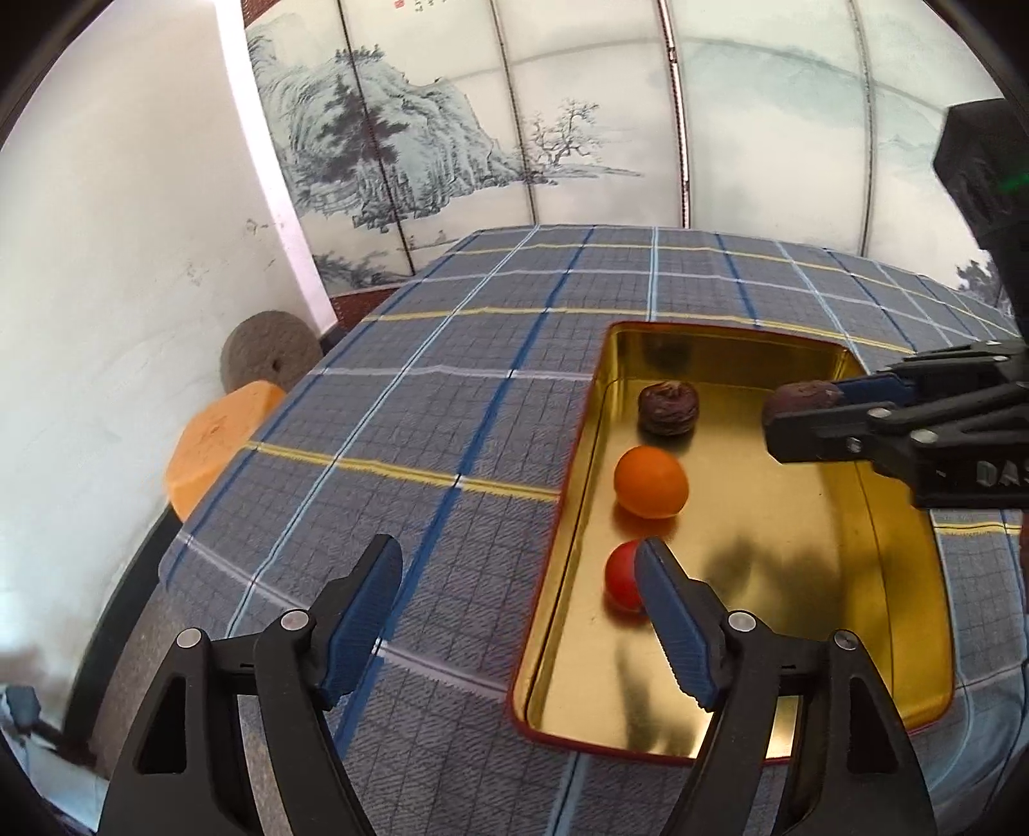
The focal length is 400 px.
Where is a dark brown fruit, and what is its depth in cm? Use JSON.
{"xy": [667, 408], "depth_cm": 21.9}
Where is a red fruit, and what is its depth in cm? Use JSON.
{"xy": [620, 582], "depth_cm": 14.6}
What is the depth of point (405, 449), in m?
0.264
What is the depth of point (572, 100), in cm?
73.3
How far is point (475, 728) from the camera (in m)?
0.131
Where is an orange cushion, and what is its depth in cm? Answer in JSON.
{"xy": [213, 443], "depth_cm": 62.4}
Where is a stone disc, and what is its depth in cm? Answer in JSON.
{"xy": [270, 350], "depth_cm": 130.8}
